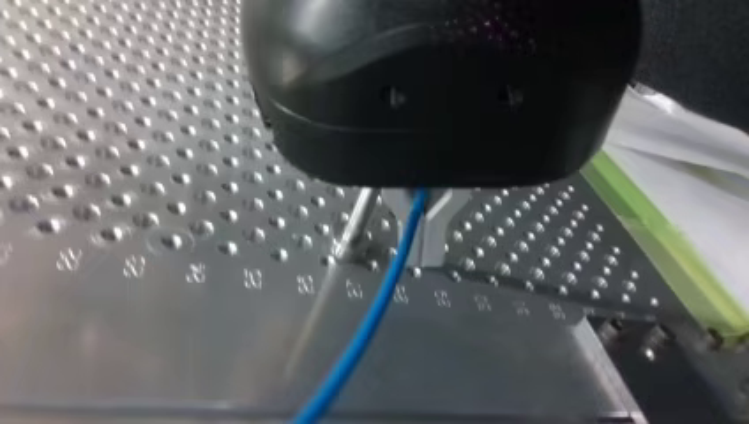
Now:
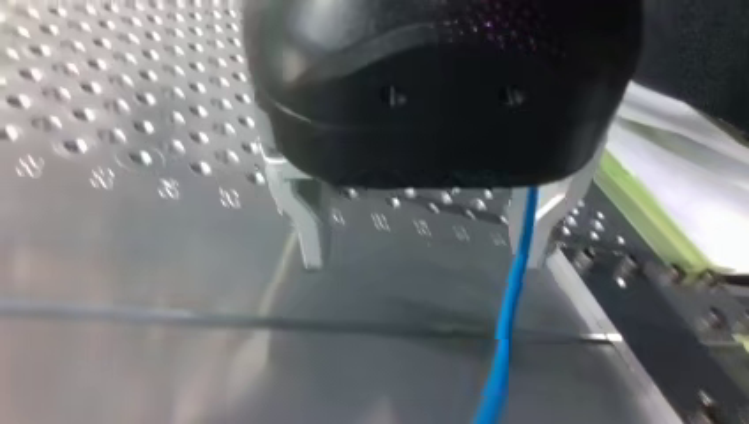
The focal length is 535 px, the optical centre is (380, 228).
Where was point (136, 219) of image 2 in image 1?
[164, 308]
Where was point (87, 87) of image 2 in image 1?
[126, 170]
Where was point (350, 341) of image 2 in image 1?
out of view
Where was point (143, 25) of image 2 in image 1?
[183, 99]
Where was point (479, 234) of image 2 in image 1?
[501, 303]
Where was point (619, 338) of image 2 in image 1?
[641, 416]
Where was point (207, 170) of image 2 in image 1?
[234, 250]
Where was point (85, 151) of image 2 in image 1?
[120, 238]
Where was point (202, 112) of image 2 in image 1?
[233, 188]
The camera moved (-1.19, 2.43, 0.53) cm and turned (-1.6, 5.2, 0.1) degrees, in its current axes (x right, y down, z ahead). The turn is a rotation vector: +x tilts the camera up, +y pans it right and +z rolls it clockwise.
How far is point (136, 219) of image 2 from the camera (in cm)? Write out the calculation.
Match in image 1: (164, 308)
Lens distortion: small
Corrected for the turn = (164, 308) rotated by (1.6, -5.2, -0.1) degrees = (106, 296)
Disparity in y = 296 − 219 = 77 px
Pixels from centre = 296 − 228 = 68 px
Depth = (focal length × move down − pixels from centre × move ahead) / disparity = (535 × 2.43 − 68 × 0.53) / 77 = (1300.05 − 36.04) / 77 = 1264.01 / 77 = 16.4 cm
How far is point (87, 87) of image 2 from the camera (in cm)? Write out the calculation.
Match in image 1: (126, 170)
Lens distortion: small
Corrected for the turn = (126, 170) rotated by (1.6, -5.2, -0.1) degrees = (62, 152)
Disparity in y = 152 − 87 = 65 px
Pixels from centre = 152 − 228 = -76 px
Depth = (focal length × move down − pixels from centre × move ahead) / disparity = (535 × 2.43 − (-76) × 0.53) / 65 = (1300.05 − (-40.28)) / 65 = 1340.33 / 65 = 20.6 cm
